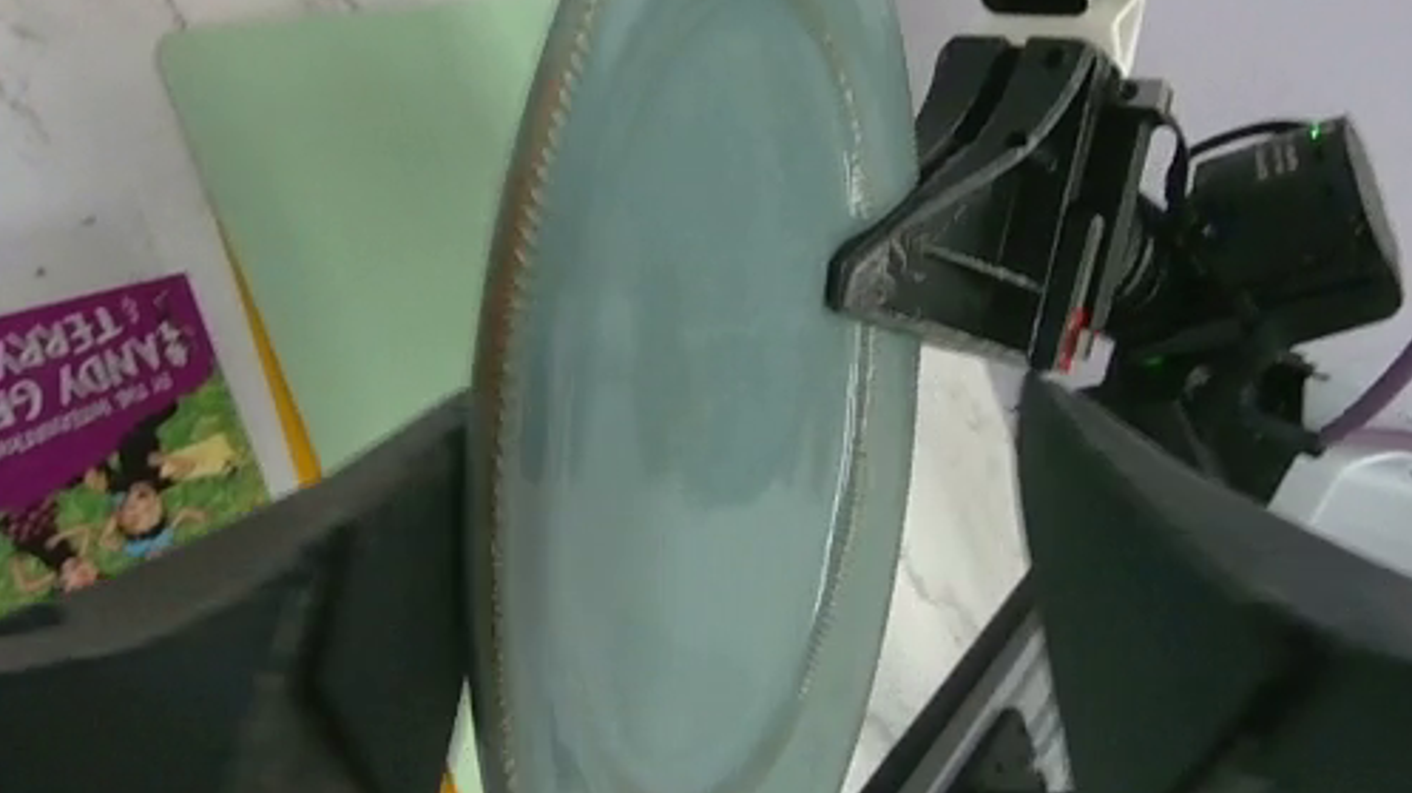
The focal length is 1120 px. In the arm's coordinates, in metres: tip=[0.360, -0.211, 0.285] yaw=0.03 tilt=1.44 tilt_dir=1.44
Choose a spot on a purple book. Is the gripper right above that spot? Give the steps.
Purple book: at (44, 447)
Where the gripper would land: (15, 626)
Offset right in the picture ≈ -0.014 m (measured parallel to the ground, though from here the point appears right of the landing spot)
Offset up in the picture ≈ 0.042 m
Picture right, in the arm's axes = (cos(yaw), sin(yaw)) = (cos(0.03), sin(0.03)) = (1.000, 0.030)
Picture up, in the arm's axes = (-sin(yaw), cos(yaw)) = (-0.030, 1.000)
Move = offset right × picture right + offset up × picture up = -0.014 × (1.000, 0.030) + 0.042 × (-0.030, 1.000) = (-0.015, 0.042) m
Target = tip + move = (0.360, -0.211) + (-0.015, 0.042) = (0.345, -0.169) m
Length of the move = √((-0.015)² + 0.042²) = 0.045 m
Lined up (within 0.02 m)? 0.045 ≥ 0.02, so no
